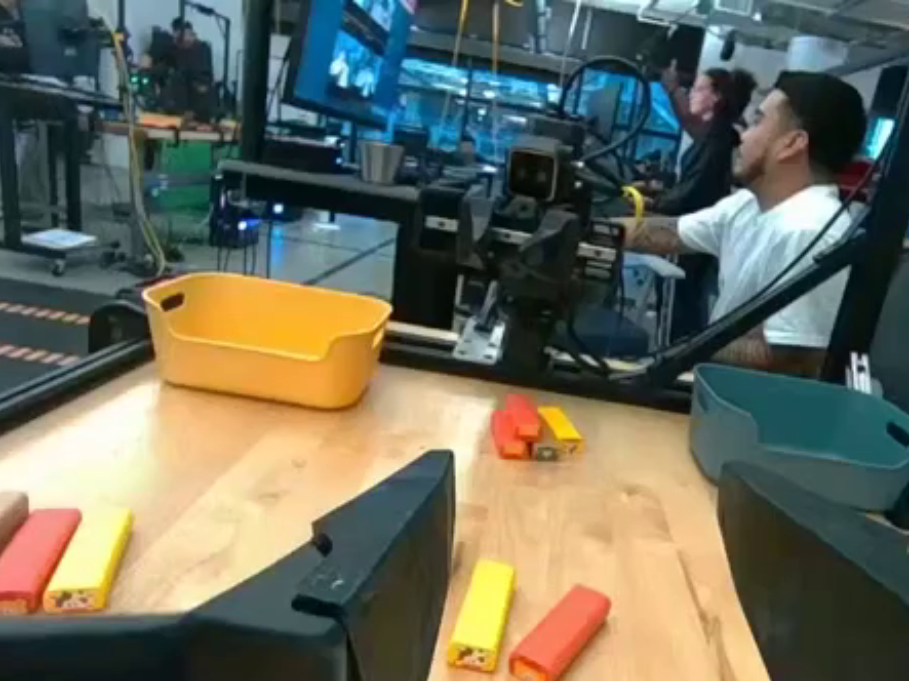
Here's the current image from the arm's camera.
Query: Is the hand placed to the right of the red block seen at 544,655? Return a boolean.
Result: True
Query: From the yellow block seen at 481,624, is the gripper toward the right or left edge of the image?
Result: Right.
